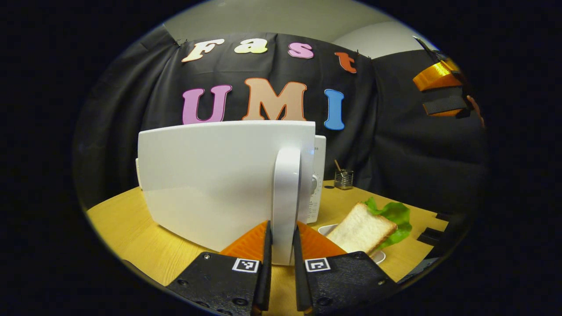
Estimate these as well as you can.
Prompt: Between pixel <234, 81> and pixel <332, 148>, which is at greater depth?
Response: Looks like pixel <332, 148>.

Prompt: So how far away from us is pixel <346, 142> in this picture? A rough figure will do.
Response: About 76cm from the camera.

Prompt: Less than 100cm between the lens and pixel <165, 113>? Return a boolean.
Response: true

